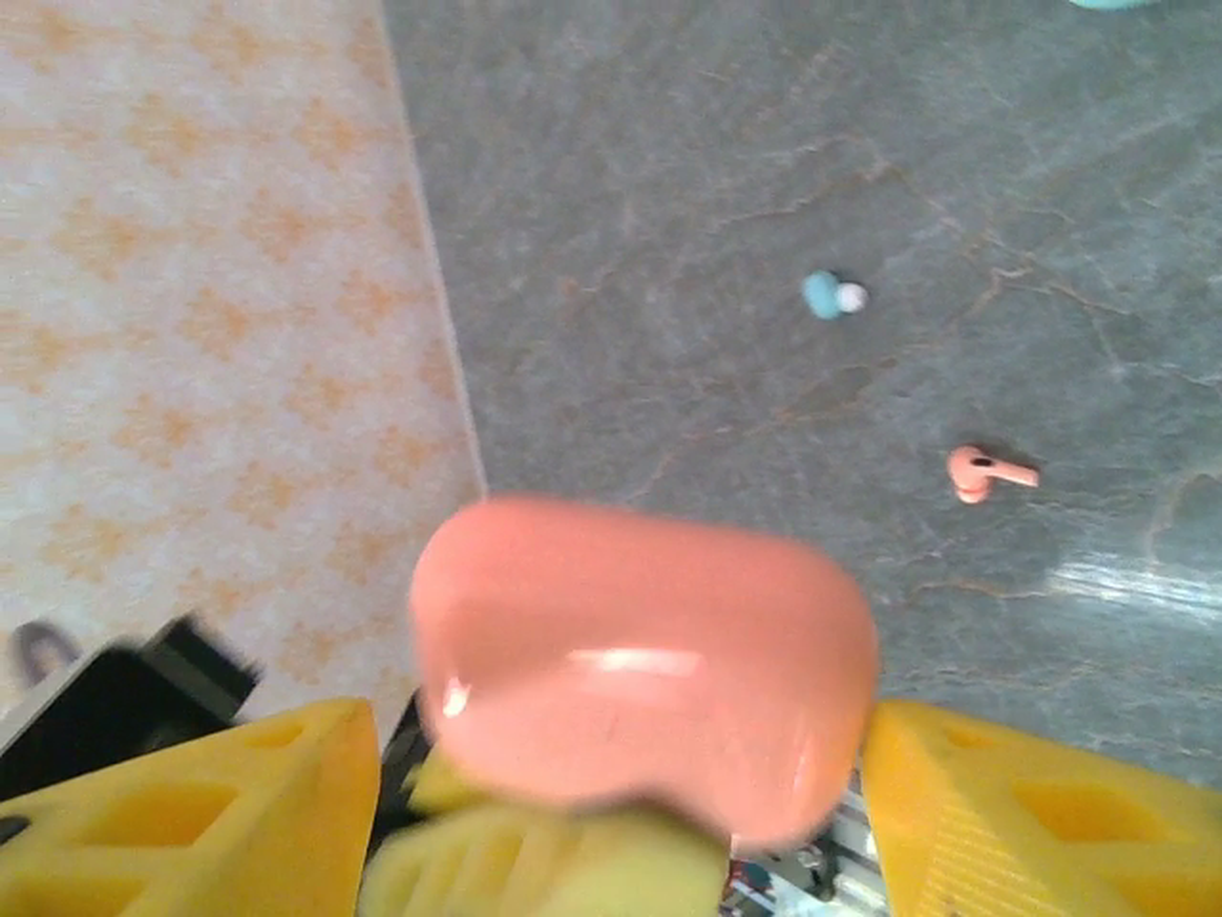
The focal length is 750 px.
Would nudging the camera leftward bring the rounded pink earbud at (974,469) closer to the middle of the view?
No
Suppose you trimmed away the left half of the picture. Would most of the rounded pink earbud at (974,469) remain?
Yes
